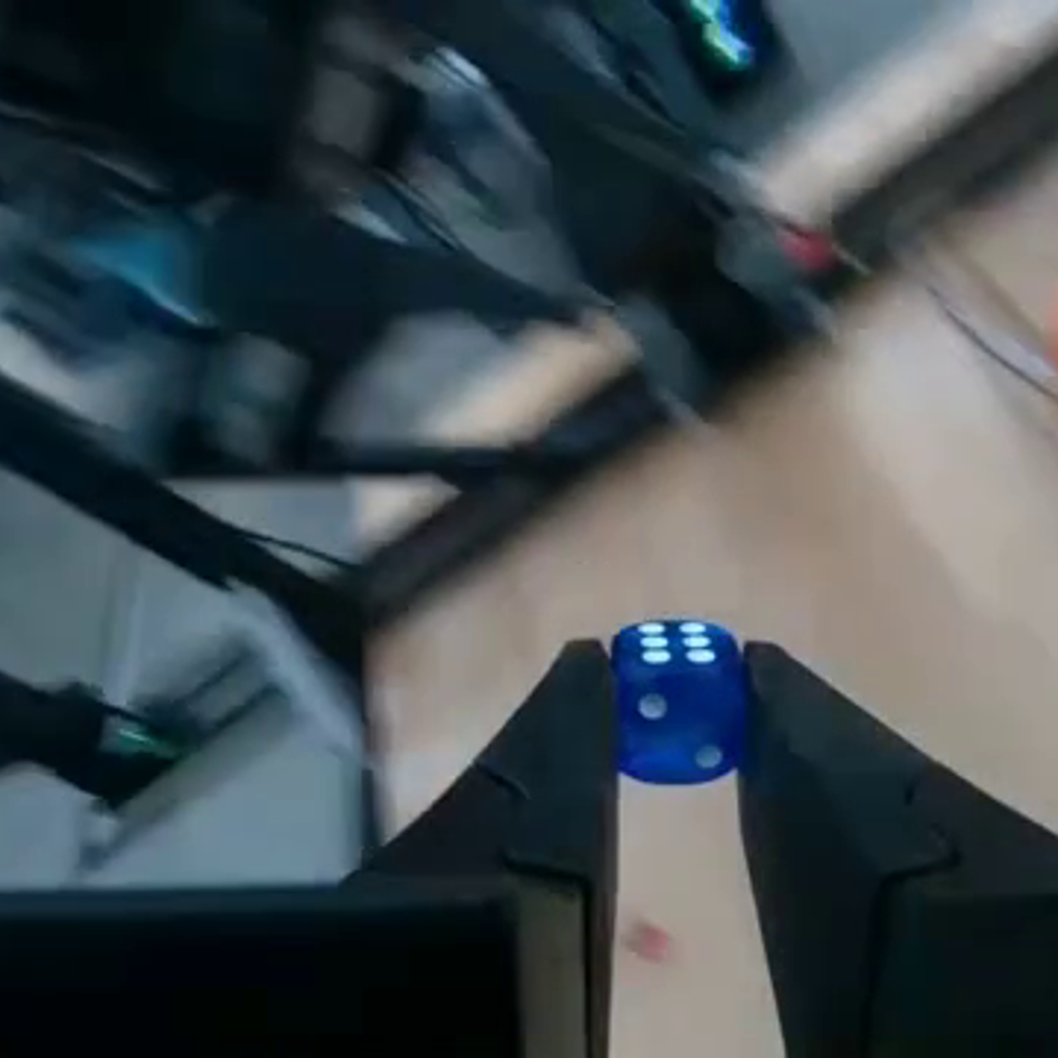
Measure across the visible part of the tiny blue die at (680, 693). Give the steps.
Actual span ~ 1.8 cm
Edge pixels: (680, 621), (680, 786)
Apparent span = 786 - 621 = 165 px
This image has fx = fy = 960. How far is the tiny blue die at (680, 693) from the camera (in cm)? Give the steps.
Distance = focal length * actual span / apparent span = 960 * 1.8 / 165 = 10.5 cm
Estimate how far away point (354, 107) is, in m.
0.205
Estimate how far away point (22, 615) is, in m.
3.355
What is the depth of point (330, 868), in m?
0.607
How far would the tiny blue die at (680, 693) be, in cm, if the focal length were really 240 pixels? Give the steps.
Distance = focal length * actual span / apparent span = 240 * 1.8 / 165 = 2.6 cm
